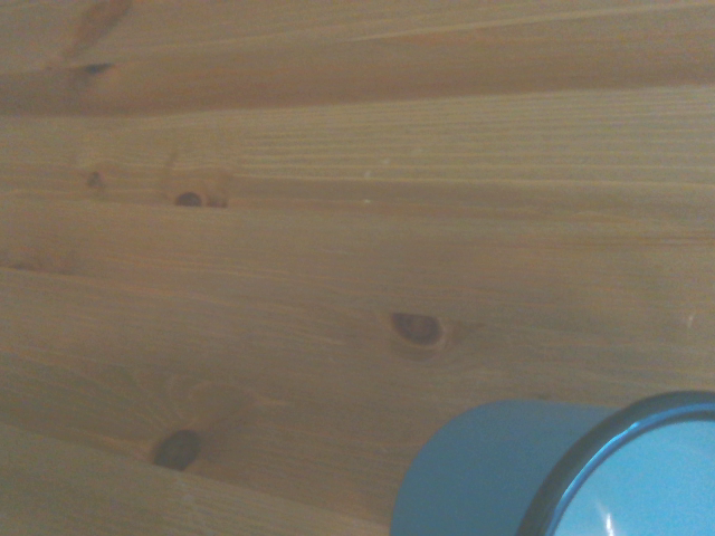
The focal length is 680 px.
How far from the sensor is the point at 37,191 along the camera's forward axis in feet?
1.318

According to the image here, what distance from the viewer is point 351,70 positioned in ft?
1.110

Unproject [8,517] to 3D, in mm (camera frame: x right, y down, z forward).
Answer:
(-179, 128, 351)

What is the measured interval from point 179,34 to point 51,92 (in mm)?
94

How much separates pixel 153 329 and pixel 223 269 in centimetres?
4.9

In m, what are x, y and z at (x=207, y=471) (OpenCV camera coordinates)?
(-0.070, 0.095, 0.317)

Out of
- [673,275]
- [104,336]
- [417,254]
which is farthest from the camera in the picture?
[104,336]

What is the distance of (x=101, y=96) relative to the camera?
40.1 centimetres

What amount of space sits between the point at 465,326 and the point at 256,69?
0.591ft

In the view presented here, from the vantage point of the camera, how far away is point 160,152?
0.374 meters

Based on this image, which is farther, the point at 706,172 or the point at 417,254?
the point at 417,254

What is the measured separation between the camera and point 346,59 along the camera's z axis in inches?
13.42

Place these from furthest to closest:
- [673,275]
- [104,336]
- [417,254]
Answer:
[104,336] > [417,254] > [673,275]

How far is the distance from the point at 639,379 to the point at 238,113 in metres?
0.233

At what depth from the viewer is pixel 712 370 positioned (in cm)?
25.0

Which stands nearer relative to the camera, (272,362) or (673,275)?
(673,275)

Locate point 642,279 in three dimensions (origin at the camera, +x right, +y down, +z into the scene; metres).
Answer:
(0.111, 0.004, 0.265)

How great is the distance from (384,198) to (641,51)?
0.405ft

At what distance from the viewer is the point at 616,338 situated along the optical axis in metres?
0.264

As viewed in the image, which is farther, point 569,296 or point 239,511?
point 239,511

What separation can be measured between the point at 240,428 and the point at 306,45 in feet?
0.641

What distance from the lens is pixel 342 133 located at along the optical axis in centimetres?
33.2

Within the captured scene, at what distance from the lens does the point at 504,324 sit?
0.281 metres
